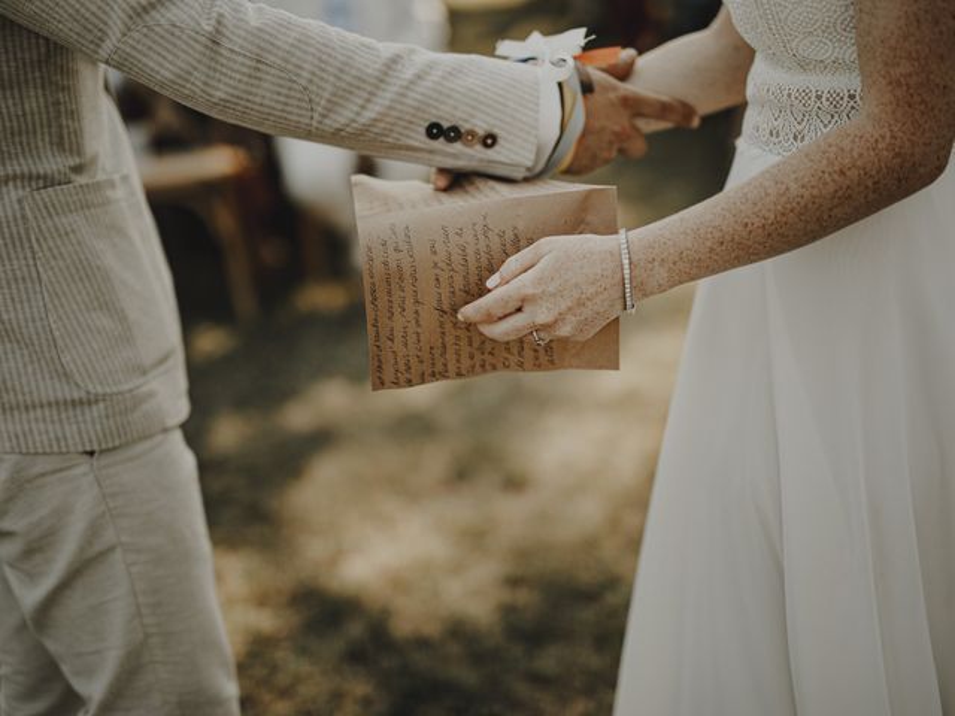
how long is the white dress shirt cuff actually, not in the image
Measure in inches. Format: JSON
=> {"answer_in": 3.0}
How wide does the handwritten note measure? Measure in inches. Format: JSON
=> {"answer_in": 7.5}
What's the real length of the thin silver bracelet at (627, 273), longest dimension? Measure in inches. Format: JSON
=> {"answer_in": 2.4}
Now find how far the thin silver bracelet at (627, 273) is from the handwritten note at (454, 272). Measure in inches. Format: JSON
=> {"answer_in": 5.0}
